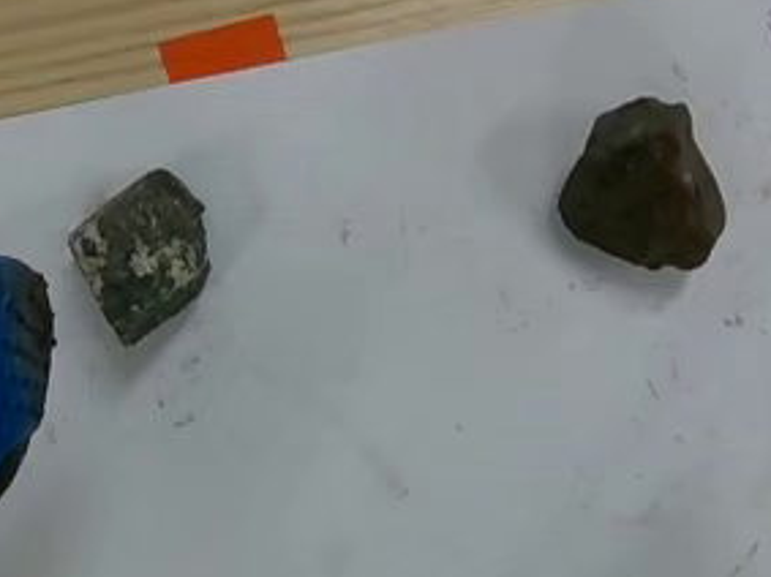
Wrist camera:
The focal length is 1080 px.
Measured across, the dark mineral seen at (644, 202) comes to 0.026m.
The image puts the dark mineral seen at (644, 202) at a depth of 0.166m.
